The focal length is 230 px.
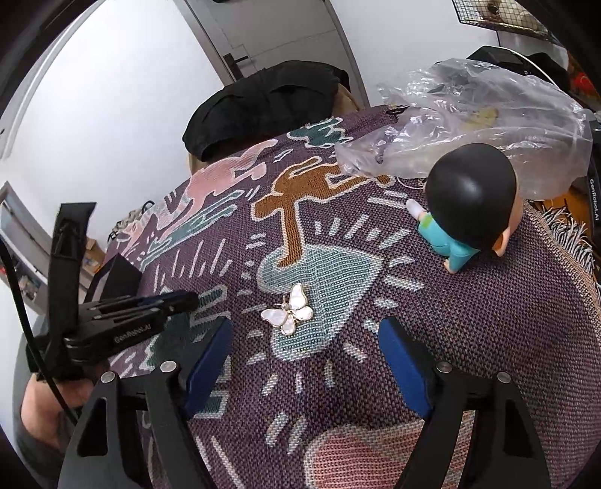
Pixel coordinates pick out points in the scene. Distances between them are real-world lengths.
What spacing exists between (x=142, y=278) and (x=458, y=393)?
1.352ft

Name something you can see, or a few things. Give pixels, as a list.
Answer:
- crumpled clear plastic bag (470,120)

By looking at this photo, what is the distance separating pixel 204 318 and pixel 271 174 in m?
0.237

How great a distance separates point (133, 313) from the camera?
0.459 feet

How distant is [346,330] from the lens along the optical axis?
0.152 metres

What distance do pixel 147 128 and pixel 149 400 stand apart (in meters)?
1.888

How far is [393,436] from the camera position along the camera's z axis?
0.313 ft

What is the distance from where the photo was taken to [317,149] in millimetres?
336

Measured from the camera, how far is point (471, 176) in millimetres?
91

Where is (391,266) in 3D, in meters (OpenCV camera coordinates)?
(0.068, 0.006, 0.170)

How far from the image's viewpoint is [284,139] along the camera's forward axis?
0.381 m

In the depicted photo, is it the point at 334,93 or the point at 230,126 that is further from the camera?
the point at 230,126

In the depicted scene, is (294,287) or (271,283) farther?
(271,283)

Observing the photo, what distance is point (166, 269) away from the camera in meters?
0.298

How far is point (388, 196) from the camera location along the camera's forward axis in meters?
0.217

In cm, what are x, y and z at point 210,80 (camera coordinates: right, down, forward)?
(-62.0, -118.7, 110.8)

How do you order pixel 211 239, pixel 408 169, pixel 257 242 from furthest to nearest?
pixel 211 239 → pixel 257 242 → pixel 408 169

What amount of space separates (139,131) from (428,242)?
75.60 inches
